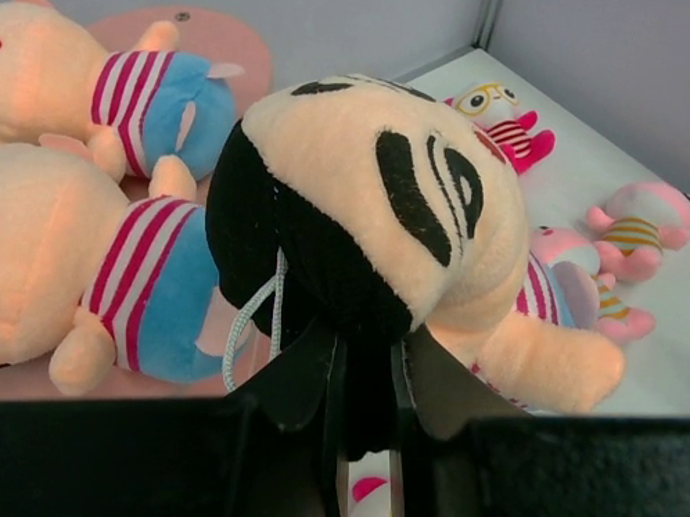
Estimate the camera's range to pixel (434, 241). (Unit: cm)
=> I'd say 10.8 cm.
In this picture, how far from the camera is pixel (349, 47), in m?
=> 0.870 m.
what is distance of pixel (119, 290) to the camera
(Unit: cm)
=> Looks like 24.7 cm.
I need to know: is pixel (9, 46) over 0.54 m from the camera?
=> no
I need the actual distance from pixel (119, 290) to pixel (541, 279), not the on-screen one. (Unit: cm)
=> Close to 18.0 cm.
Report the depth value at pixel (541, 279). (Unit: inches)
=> Close to 7.5 in.
